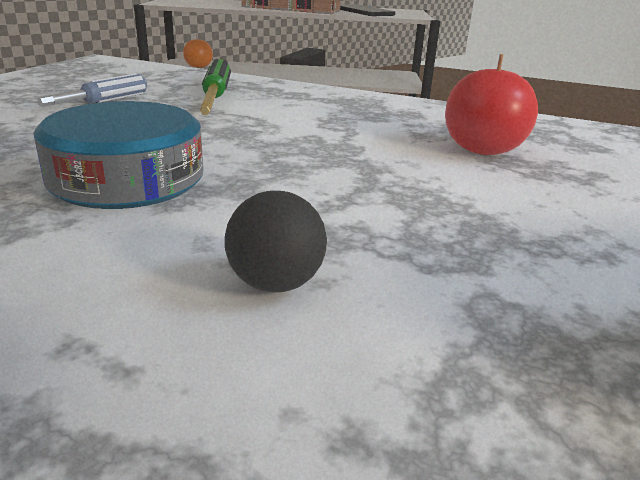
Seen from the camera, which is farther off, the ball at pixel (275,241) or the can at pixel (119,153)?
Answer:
the can
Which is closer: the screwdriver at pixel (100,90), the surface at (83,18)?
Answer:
the screwdriver at pixel (100,90)
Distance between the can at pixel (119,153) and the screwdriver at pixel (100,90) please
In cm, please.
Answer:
21.3 centimetres
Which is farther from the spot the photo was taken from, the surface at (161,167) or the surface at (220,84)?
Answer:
the surface at (220,84)
